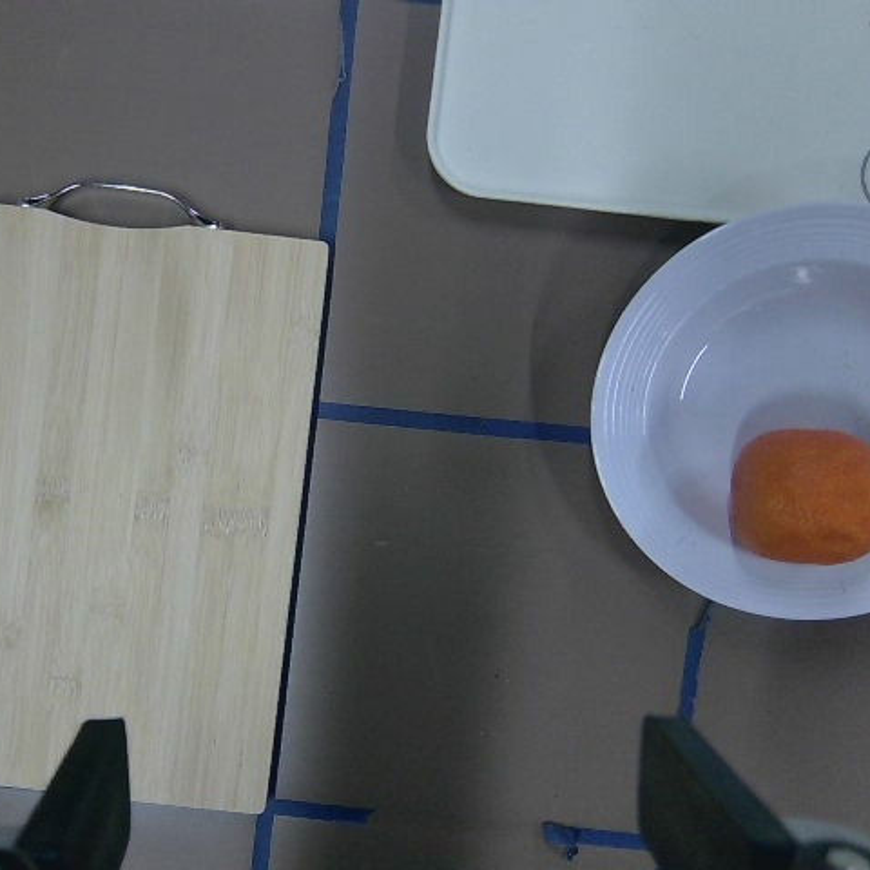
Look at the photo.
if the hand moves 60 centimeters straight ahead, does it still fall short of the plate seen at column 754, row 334 No.
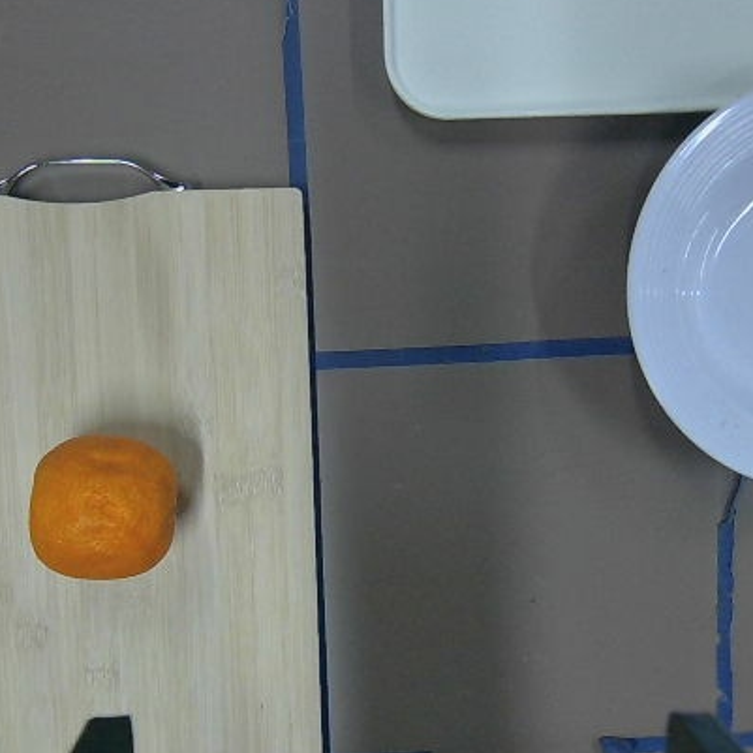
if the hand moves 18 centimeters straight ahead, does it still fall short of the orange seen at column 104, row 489 Yes.
